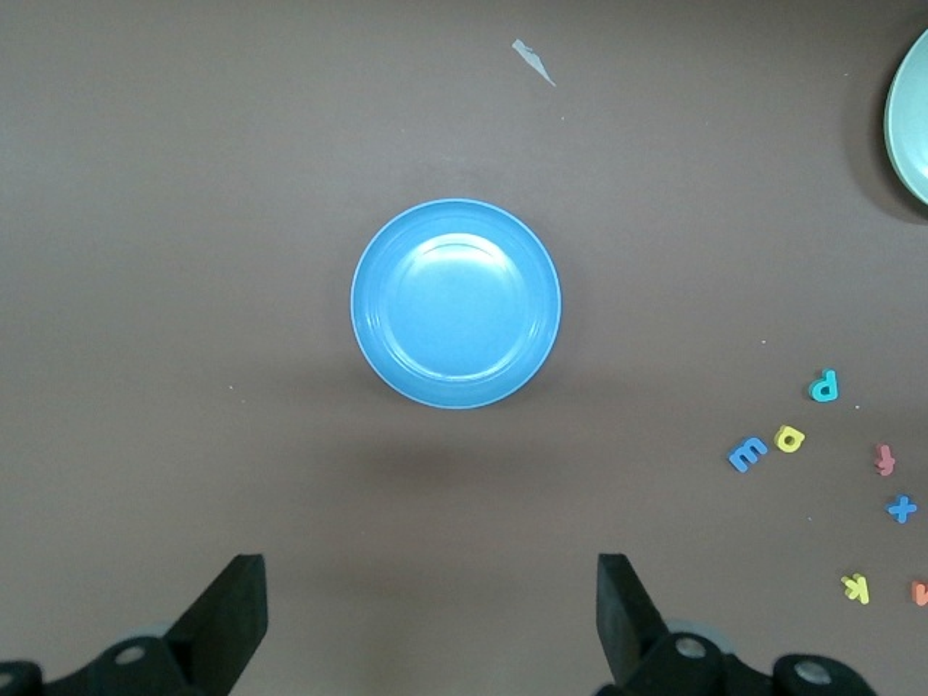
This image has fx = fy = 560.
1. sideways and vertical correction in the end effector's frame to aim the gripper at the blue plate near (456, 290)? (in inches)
left by 0.1, up by 3.5
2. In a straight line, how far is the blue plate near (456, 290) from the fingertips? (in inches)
15.7
